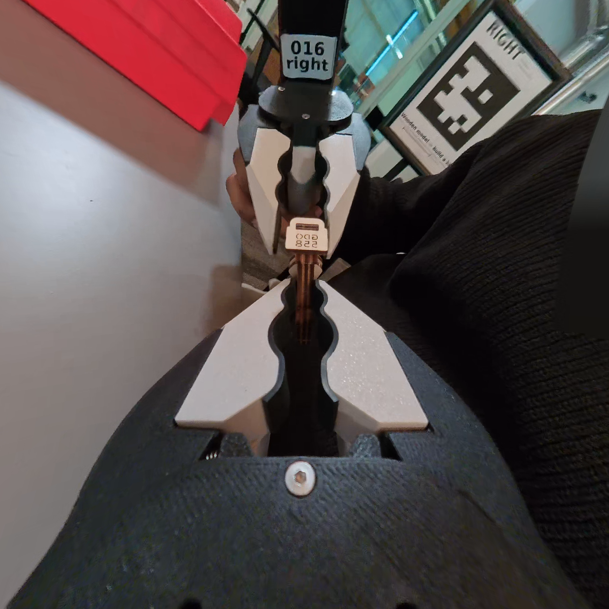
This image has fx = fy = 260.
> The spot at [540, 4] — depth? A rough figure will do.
approx. 197 centimetres
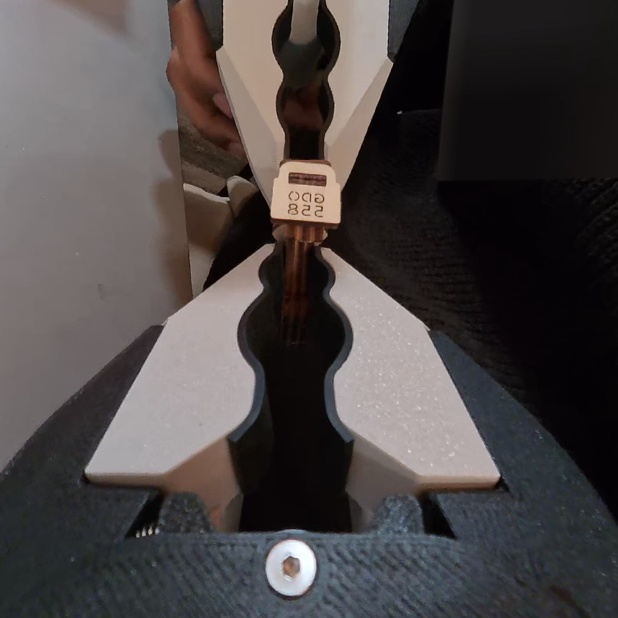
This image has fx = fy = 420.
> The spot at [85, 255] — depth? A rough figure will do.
approx. 15 centimetres
